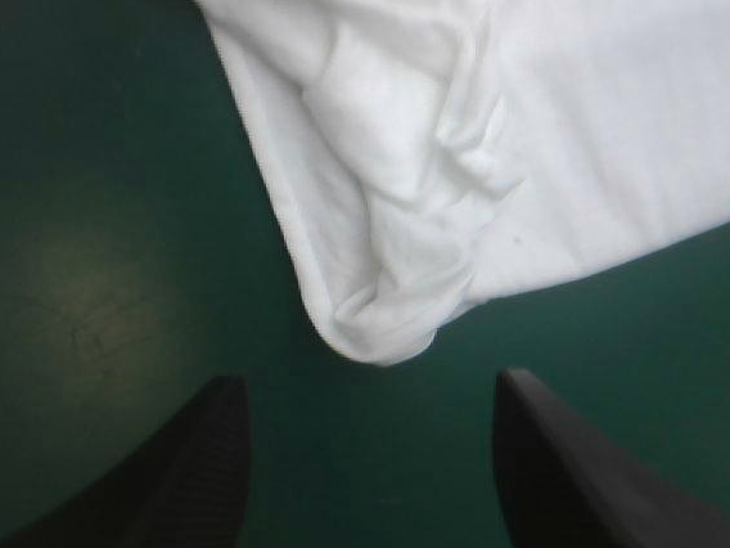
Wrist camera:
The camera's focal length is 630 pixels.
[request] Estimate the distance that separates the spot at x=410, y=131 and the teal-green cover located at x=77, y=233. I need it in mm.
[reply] I get 118 millimetres.
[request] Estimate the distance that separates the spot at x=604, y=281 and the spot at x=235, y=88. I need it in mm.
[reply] I get 144 millimetres.
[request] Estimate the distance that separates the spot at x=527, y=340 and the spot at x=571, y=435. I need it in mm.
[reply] I get 141 millimetres.
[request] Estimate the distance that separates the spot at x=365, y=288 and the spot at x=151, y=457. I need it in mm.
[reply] I get 140 millimetres.
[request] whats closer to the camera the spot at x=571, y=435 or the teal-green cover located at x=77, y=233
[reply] The spot at x=571, y=435 is the nearer one.
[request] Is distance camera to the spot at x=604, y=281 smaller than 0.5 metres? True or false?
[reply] True
